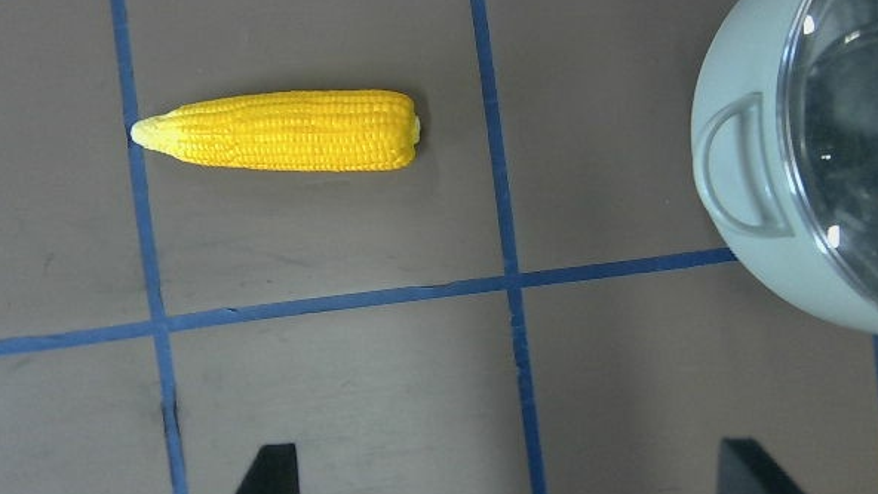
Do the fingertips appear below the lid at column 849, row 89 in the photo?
Yes
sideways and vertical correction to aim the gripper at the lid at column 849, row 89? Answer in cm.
Right 22.7 centimetres, then up 10.3 centimetres
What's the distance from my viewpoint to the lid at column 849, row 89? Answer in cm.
41.1 centimetres
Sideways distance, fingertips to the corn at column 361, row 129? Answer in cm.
Left 6.5 centimetres
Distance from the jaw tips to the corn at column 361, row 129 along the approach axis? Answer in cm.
26.0 centimetres
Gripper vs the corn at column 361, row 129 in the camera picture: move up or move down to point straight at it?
Up
